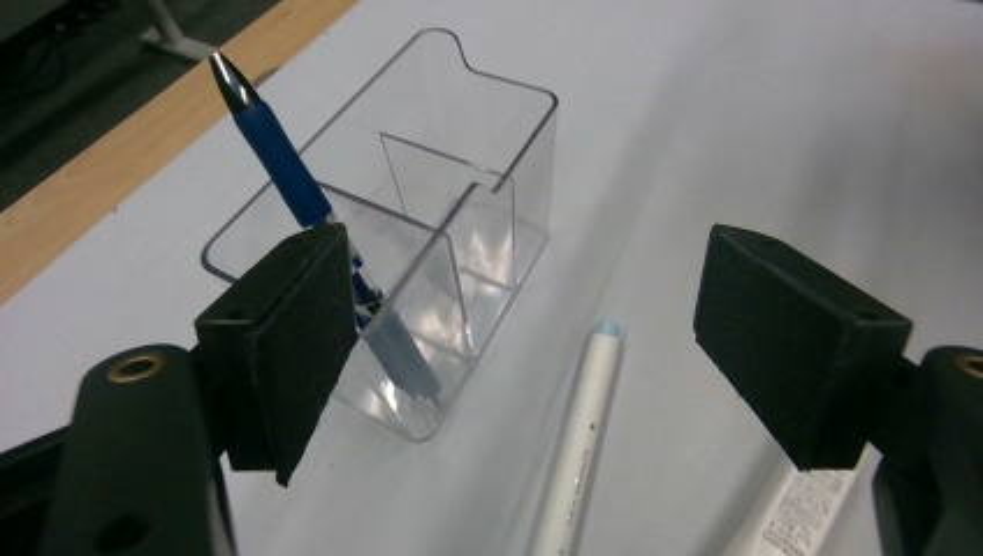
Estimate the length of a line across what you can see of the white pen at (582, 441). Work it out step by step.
Actual size ≈ 1.5 cm
Edge pixels: (561, 436), (599, 446)
Apparent size = √((599 − 561)² + (446 − 436)²) = 39 px
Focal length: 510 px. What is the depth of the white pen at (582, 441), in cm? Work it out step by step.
Depth = focal length × actual size / apparent size = 510 × 1.5 / 39 = 19.6 cm
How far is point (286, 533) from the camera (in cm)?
19.9
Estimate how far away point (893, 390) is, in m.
0.072
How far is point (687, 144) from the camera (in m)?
0.297
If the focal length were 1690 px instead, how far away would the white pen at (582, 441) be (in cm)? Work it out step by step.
Depth = focal length × actual size / apparent size = 1690 × 1.5 / 39 = 65.0 cm
